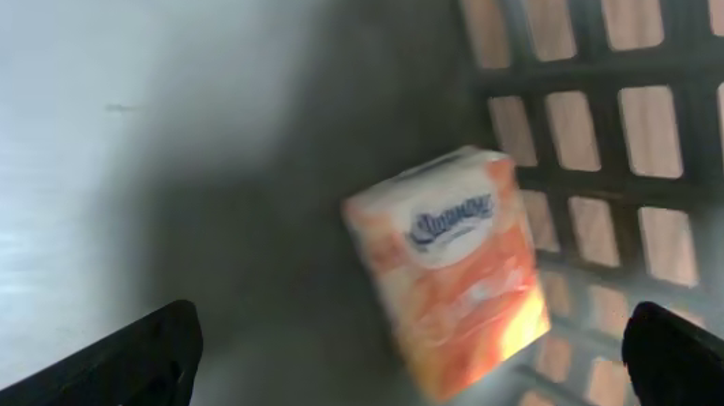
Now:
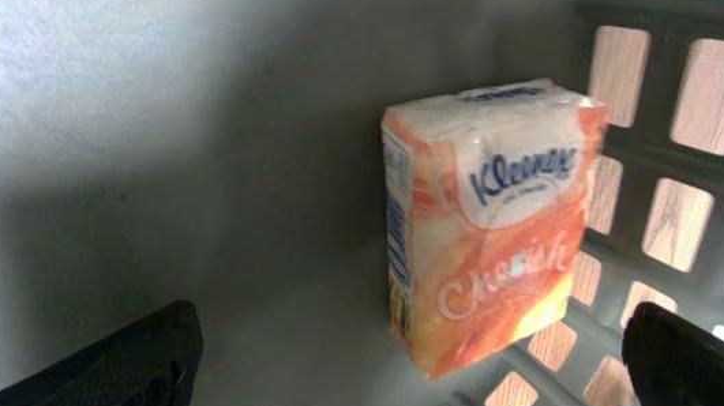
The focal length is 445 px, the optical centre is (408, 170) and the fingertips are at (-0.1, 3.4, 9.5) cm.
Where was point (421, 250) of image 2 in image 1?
[390, 296]
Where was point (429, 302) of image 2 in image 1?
[413, 335]
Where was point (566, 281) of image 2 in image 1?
[534, 297]
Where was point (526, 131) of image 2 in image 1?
[443, 190]
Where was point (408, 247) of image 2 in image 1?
[384, 296]
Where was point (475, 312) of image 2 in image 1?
[454, 337]
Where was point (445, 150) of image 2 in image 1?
[382, 219]
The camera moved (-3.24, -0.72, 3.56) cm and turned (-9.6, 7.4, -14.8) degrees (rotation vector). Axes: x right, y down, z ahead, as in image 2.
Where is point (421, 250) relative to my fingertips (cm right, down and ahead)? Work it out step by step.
Same point in image 1: (390, 296)
Lens distortion: small
Corrected for the turn = (390, 296) rotated by (9.6, -7.4, 14.8) degrees = (312, 205)
Shift in x = 312 − 421 = -109 px
Pixels from centre = 312 − 408 = -96 px
Depth = (focal length × move right − pixels from centre × move ahead) ÷ shift = (445 × (-3.24) − (-96) × 3.56) ÷ (-109) = (-1441.8 − (-341.76)) ÷ (-109) = -1100.04 ÷ (-109) = 10.1 cm
Right of the camera = (x − centre x) × depth ÷ focal length = (421 − 408) × 10.1 ÷ 445 = 0.3 cm
Down from the camera = (y − centre y) × depth ÷ focal length = (250 − 170) × 10.1 ÷ 445 = 1.8 cm
From the fingertips = (right, down, depth) − fingertips = (0.3, 1.8, 10.1) − (-0.1, 3.4, 9.5) = (0.4, -1.6, 0.6) cm
Is that point where the fingertips would close? maybe
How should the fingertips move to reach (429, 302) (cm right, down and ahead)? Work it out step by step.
Same point in image 1: (413, 335)
Lens distortion: small
Corrected for the turn = (413, 335) rotated by (9.6, -7.4, 14.8) degrees = (325, 245)
Shift in x = 325 − 429 = -104 px
Pixels from centre = 325 − 408 = -83 px
Depth = (focal length × move right − pixels from centre × move ahead) ÷ shift = (445 × (-3.24) − (-83) × 3.56) ÷ (-104) = (-1441.8 − (-295.48)) ÷ (-104) = -1146.32 ÷ (-104) = 11.0 cm
Right of the camera = (x − centre x) × depth ÷ focal length = (429 − 408) × 11.0 ÷ 445 = 0.5 cm
Down from the camera = (y − centre y) × depth ÷ focal length = (302 − 170) × 11.0 ÷ 445 = 3.3 cm
From the fingertips = (right, down, depth) − fingertips = (0.5, 3.3, 11.0) − (-0.1, 3.4, 9.5) = (0.6, -0.1, 1.5) cm
Is that point where the fingertips would close? maybe
